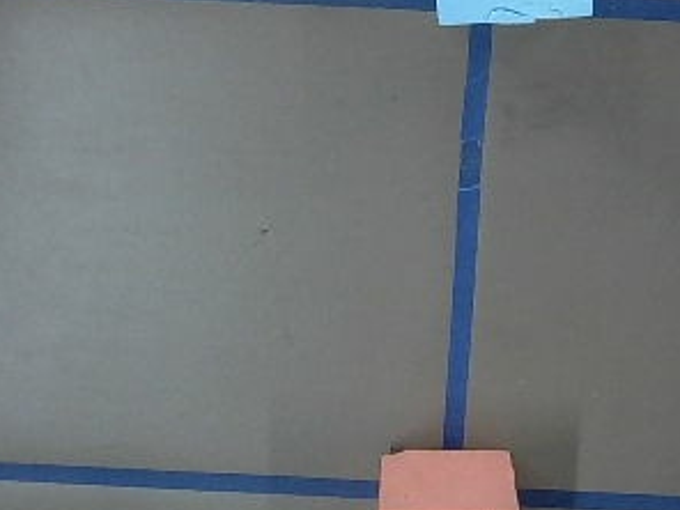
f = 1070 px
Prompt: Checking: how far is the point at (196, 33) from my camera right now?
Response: about 47.4 cm

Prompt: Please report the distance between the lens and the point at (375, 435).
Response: about 52.5 cm

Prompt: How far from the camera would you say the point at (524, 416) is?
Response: about 51.5 cm

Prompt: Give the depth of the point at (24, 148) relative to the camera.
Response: about 49.7 cm

